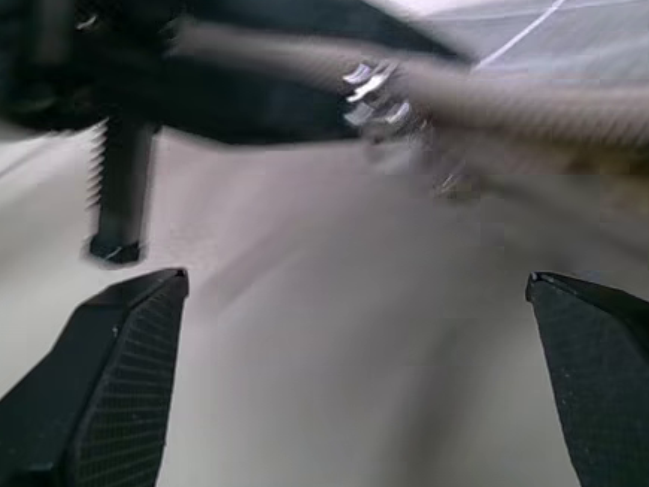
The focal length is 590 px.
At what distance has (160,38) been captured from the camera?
117 mm

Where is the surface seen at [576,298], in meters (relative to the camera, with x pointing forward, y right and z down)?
(0.086, 0.037, 0.008)

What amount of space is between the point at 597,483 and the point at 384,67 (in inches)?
2.69

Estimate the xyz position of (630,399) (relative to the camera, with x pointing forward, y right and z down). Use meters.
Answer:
(0.072, 0.037, 0.019)

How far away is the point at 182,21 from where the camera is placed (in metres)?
0.116

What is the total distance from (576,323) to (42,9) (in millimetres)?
110

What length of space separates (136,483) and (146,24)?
3.45 inches

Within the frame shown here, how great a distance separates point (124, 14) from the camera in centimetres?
11.8

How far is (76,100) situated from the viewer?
0.404 feet

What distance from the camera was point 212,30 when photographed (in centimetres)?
11.3

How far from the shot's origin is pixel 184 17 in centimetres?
11.5

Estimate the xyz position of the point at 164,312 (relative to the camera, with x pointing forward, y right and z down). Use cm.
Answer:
(8.9, -2.4, 1.1)

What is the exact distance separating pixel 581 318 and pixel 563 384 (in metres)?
0.012

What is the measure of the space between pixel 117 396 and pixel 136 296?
1.7 centimetres

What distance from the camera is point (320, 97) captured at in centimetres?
10.3

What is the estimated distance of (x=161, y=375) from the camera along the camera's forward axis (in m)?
0.086

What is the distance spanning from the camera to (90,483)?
59 mm
